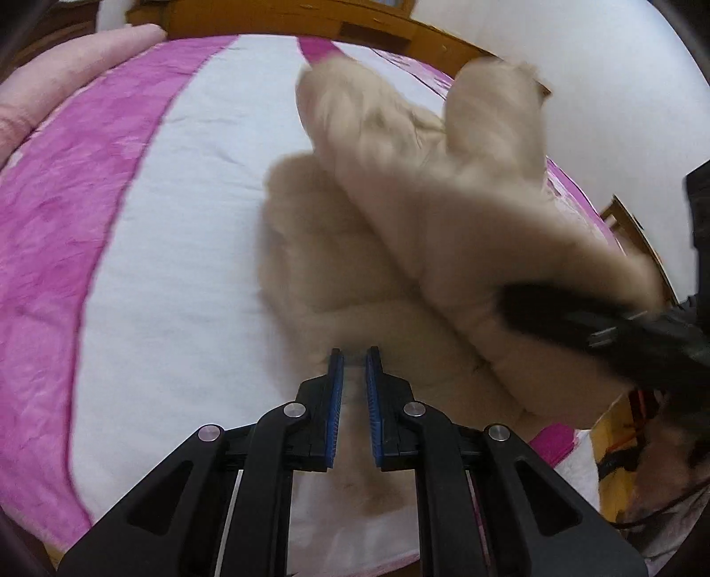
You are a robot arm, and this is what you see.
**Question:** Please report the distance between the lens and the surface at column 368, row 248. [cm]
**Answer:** 13.7 centimeters.

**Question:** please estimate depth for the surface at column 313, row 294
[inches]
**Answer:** 5.0 inches.

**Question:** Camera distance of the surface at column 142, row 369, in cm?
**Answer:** 13.3 centimeters.

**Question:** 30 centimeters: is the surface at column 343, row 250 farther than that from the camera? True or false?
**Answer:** False.

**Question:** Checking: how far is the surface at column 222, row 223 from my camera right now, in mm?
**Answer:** 213 millimeters.

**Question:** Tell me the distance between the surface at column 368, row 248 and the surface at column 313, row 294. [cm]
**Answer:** 3.6 centimeters.

